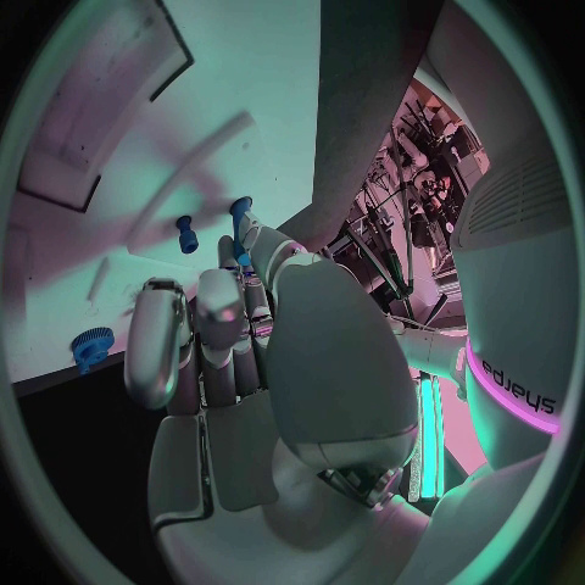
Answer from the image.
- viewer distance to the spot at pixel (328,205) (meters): 0.287
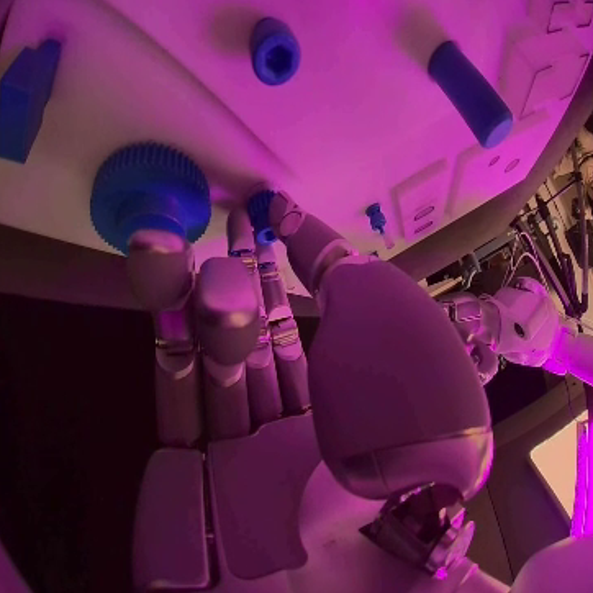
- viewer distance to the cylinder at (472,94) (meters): 0.049
